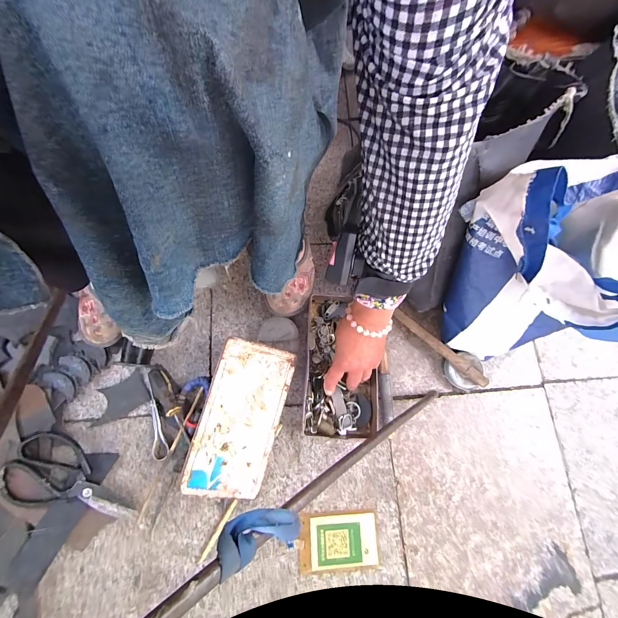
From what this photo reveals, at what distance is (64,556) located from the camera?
39.2cm

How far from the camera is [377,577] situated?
40.6 centimetres

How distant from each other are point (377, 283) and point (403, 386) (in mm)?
259

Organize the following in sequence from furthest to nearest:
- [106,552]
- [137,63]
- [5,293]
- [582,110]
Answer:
[106,552] → [582,110] → [5,293] → [137,63]

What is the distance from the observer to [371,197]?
0.812 feet

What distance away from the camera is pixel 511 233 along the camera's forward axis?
30.7cm

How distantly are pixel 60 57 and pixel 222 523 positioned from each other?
0.514m

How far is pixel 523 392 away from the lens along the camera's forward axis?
1.567ft

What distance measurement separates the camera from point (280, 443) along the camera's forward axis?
450 mm

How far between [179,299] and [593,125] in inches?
20.20

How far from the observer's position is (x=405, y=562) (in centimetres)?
41.4

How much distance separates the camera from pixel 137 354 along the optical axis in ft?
1.433

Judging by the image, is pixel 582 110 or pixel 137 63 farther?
pixel 582 110

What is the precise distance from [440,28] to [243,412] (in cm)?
44.6

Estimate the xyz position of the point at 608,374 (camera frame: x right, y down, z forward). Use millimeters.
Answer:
(518, 112, 484)

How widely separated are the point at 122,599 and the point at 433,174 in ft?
2.083

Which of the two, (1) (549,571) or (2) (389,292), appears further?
(1) (549,571)

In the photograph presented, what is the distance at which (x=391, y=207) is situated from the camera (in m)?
0.241

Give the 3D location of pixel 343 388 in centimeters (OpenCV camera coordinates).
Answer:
(5.6, 13.1, 45.9)

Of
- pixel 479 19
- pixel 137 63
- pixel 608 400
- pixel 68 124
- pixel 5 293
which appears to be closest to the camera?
pixel 137 63

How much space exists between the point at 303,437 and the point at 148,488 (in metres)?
0.244

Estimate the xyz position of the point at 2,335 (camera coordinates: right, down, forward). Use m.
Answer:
(-0.472, 0.041, 0.431)

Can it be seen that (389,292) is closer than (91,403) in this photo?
Yes
